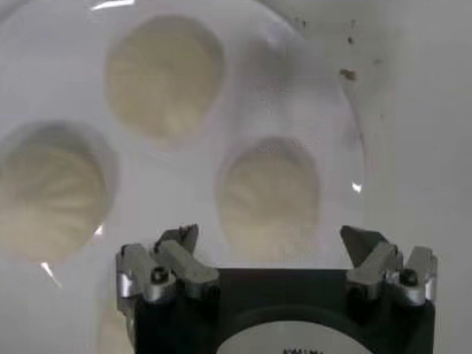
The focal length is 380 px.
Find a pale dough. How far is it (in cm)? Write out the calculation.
Pixel: (40, 195)
Endpoints: (21, 258), (61, 149)
Apparent size = √((61 − 21)² + (258 − 149)²) = 116 px
Actual size ≈ 7.3 cm
Depth = focal length × actual size ÷ apparent size = 380 × 7.3 ÷ 116 = 23.9 cm
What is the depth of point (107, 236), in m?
0.285
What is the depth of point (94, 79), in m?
0.278
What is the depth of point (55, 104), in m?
0.272
